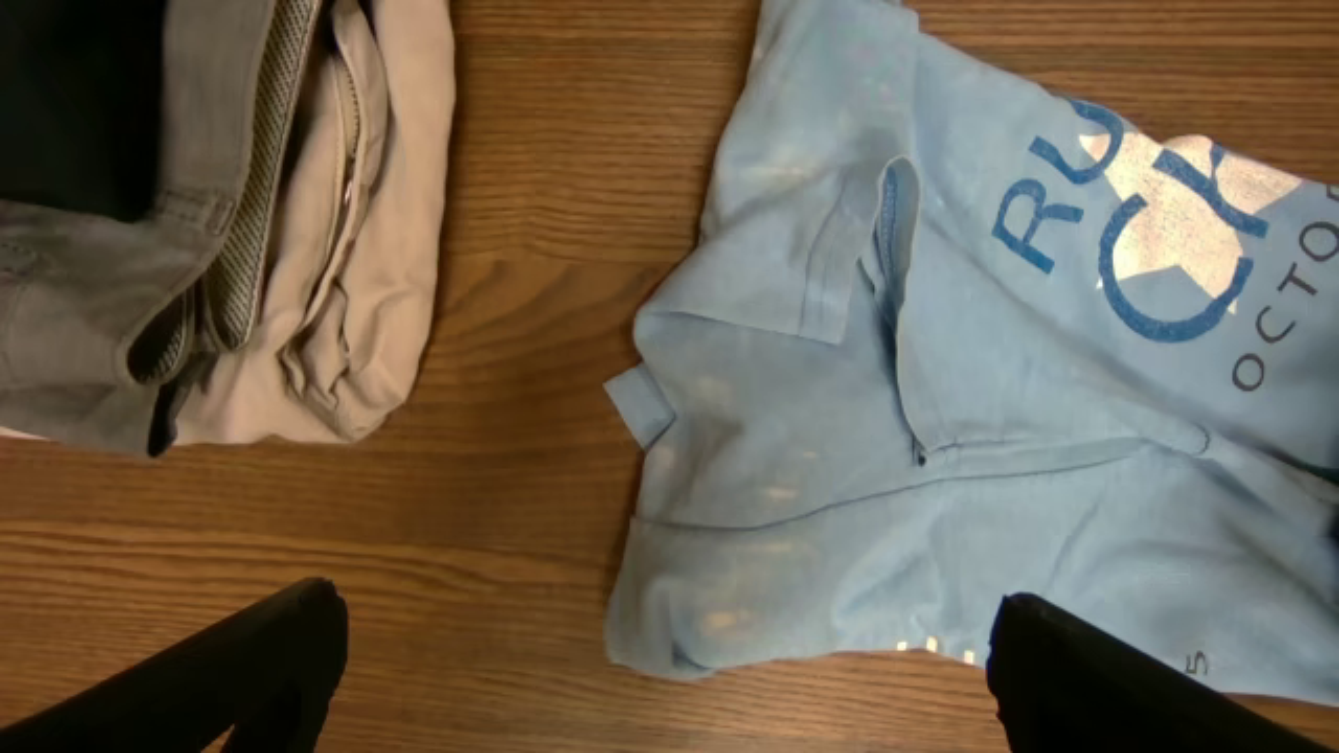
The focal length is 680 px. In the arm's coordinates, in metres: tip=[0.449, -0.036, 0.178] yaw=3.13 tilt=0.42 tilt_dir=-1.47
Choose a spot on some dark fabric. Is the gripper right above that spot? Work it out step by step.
Dark fabric: at (80, 44)
Spot straight below the gripper: (691, 445)
Error right in the picture ≈ -0.151 m
Error up in the picture ≈ 0.112 m
Picture right, in the arm's axes = (cos(yaw), sin(yaw)) = (cos(3.13), sin(3.13)) = (-1.000, 0.012)
Picture up, in the arm's axes = (-sin(yaw), cos(yaw)) = (-0.012, -1.000)
Move = error right * picture right + error up * picture up = -0.151 * (-1.000, 0.012) + 0.112 * (-0.012, -1.000) = (0.150, -0.114) m
Target = tip + move = (0.449, -0.036) + (0.150, -0.114) = (0.599, -0.150) m
Length of the move = sqrt(0.150^2 + (-0.114)^2) = 0.188 m
Lined up (within 0.02 m)? 0.188 >= 0.02, so no
